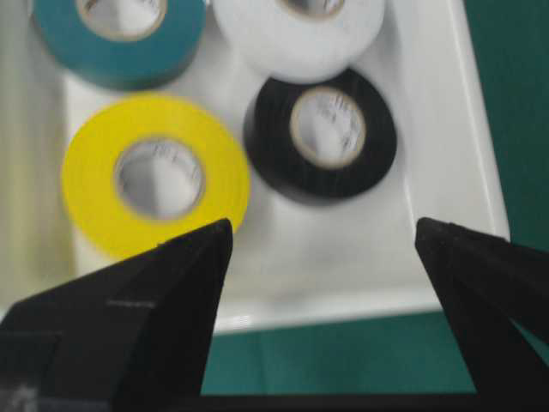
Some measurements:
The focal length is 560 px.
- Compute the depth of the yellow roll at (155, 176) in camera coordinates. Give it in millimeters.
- 244 millimeters
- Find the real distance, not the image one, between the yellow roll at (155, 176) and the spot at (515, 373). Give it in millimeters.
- 170 millimeters
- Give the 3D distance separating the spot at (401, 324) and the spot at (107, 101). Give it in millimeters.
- 171 millimeters
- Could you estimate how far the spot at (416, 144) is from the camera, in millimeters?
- 285 millimeters
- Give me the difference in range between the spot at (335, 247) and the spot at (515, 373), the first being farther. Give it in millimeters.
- 146 millimeters
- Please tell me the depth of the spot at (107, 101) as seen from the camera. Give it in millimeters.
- 248 millimeters
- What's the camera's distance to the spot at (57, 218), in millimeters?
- 231 millimeters
